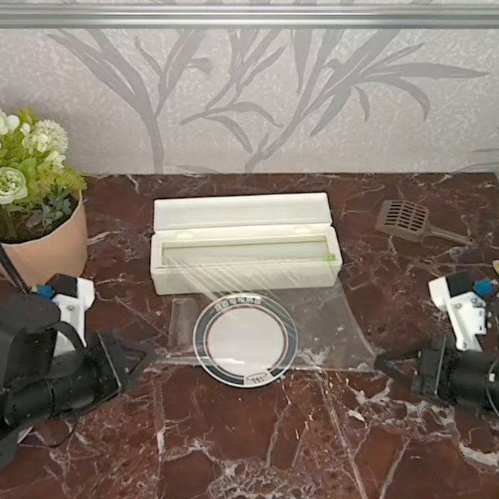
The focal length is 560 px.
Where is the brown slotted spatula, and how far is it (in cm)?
(395, 216), 114.7 cm
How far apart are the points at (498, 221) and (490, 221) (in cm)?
1.7
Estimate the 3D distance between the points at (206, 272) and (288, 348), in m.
0.20
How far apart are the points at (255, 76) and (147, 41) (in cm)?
21.9
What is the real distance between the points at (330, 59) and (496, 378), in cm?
70.3
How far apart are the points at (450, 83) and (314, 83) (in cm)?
27.1
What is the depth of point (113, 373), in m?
0.55
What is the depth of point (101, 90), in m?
1.11
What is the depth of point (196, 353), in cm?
94.1
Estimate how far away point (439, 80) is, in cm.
109.7
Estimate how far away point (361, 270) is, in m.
1.08
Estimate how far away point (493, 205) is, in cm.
119.3
